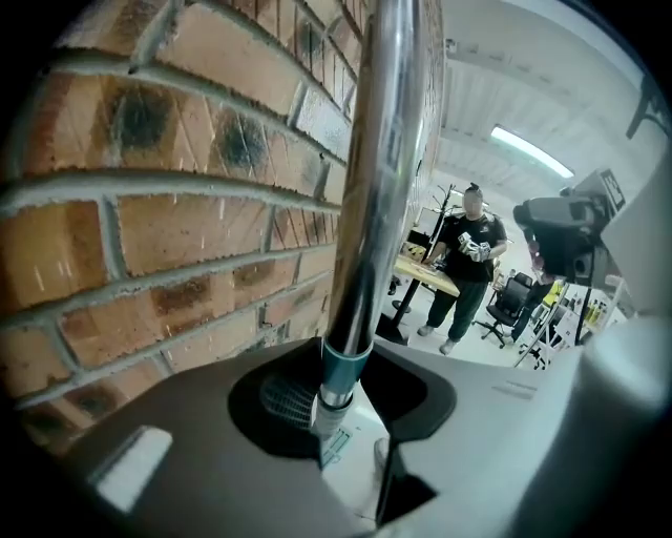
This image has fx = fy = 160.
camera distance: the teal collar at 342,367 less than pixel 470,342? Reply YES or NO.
YES.
